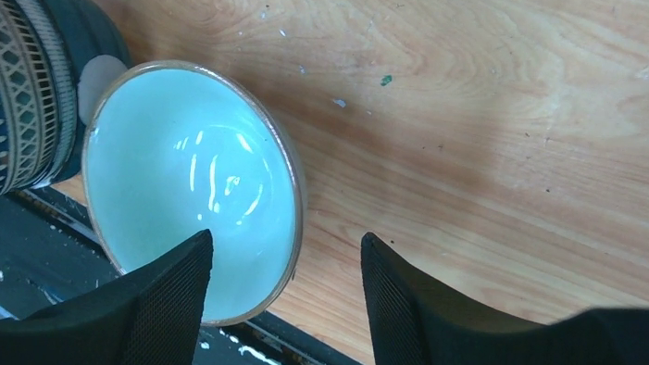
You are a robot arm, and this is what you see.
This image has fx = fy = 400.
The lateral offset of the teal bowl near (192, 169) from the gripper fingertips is 51 mm to the left.
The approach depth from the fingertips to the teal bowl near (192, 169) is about 60 mm.
